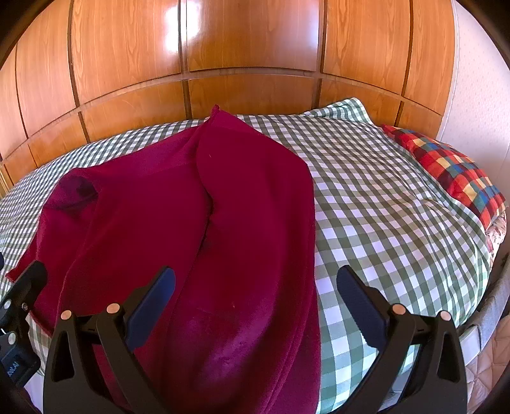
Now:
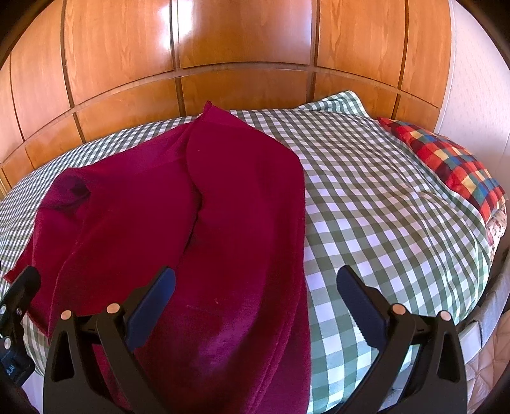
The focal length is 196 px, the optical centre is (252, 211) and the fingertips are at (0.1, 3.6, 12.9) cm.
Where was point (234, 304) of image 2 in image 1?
[248, 308]
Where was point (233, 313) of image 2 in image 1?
[247, 317]
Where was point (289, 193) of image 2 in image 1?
[298, 199]
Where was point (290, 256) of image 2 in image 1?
[301, 262]
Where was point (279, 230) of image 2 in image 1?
[290, 236]
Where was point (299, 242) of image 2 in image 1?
[310, 248]
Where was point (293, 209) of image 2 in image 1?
[302, 215]
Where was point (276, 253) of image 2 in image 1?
[287, 258]
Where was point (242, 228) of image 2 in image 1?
[254, 234]
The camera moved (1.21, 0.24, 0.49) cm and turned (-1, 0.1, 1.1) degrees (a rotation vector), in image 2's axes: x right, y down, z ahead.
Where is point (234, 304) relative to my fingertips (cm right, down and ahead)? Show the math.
In image 1: (248, 308)
Lens distortion: small
Corrected for the turn = (248, 308) rotated by (1, -0.1, -1.1) degrees = (250, 304)
Disparity in x = 250 - 234 = 16 px
Pixels from centre = 250 - 252 = -2 px
Depth = (focal length * move right - pixels from centre * move ahead) / disparity = (196 * 1.21 - (-2) * 0.49) / 16 = (237.16 - (-0.98)) / 16 = 238.14 / 16 = 14.9 cm
Right of the camera ≈ -1.5 cm
Down from the camera ≈ 7.7 cm
Offset = (right, down, depth) - fingertips = (-1.5, 7.7, 14.9) - (0.1, 3.6, 12.9) = (-1.6, 4.1, 2.0) cm
Would closing now pinch that exact spot? no
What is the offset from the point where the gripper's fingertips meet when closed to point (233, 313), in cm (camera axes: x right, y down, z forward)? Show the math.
In image 1: (247, 317)
Lens distortion: too large to triangulate
Depth by eye ≈ 13.6 cm
Right of the camera ≈ -1.5 cm
Down from the camera ≈ 7.8 cm
Offset = (right, down, depth) - fingertips = (-1.5, 7.8, 13.6) - (0.1, 3.6, 12.9) = (-1.6, 4.2, 0.7) cm
Would closing now pinch that exact spot? no
